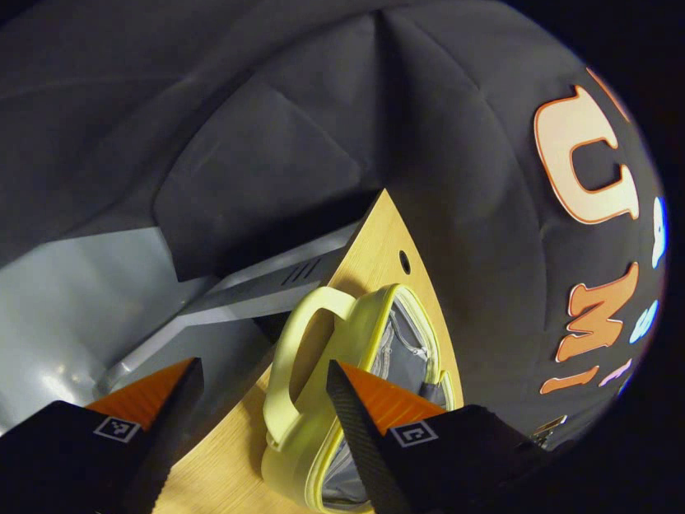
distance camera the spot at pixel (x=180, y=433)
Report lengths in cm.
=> I'd say 7.2 cm.
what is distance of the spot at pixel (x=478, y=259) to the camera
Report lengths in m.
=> It's 0.575 m away.
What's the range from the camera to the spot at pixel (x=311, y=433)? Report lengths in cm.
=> Around 13.4 cm.
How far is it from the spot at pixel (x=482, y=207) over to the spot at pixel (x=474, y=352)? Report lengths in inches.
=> They're about 21.9 in apart.
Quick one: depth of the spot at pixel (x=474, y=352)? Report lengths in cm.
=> 75.9 cm from the camera.
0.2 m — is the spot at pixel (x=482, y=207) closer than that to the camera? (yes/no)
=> no
